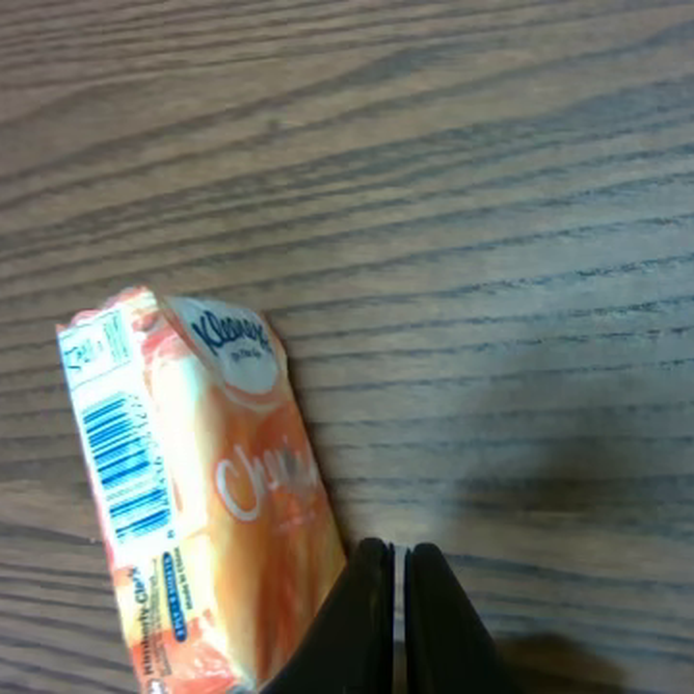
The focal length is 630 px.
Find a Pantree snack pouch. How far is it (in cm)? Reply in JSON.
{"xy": [214, 519], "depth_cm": 10.6}
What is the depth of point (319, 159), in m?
0.167
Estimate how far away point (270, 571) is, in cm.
11.2
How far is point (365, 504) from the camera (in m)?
0.152
